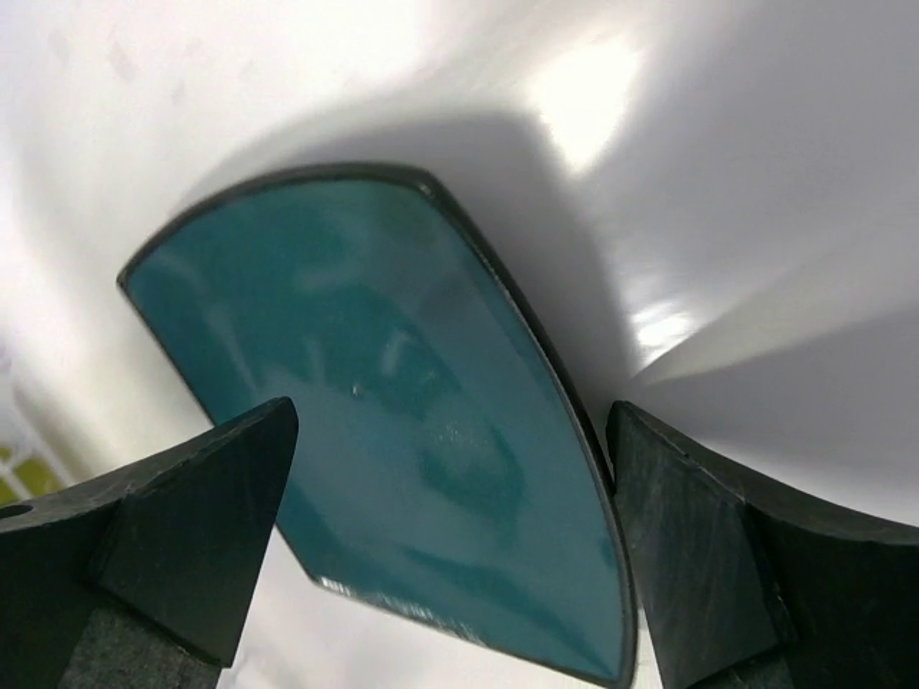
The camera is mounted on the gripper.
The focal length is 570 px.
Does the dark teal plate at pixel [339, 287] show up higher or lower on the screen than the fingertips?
higher

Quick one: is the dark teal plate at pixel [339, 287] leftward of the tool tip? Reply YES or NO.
YES

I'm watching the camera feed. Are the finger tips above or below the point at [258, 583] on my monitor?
above

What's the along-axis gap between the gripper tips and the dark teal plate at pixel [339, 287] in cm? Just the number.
3.4

